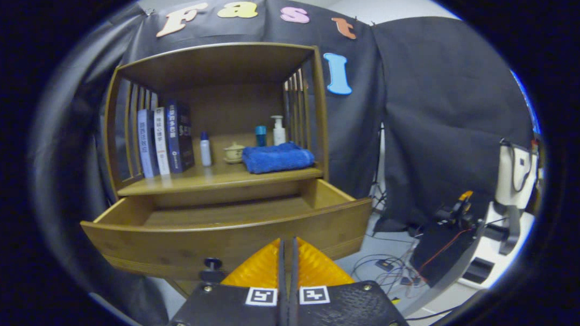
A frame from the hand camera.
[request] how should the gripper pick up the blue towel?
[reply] pinch a fold gently and lift straight up
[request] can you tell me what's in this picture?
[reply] a gripper with orange fingers faces a wooden cabinet holding books, bottles, a small pot and a blue towel, with black cloth and colorful letters behind it.
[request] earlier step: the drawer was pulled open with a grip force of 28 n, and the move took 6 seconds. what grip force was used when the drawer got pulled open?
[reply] 28 n
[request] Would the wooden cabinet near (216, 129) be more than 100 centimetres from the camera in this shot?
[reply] no
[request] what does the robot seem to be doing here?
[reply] it looks like it's working at a wooden cabinet with an open drawer, maybe to put something in or close it.
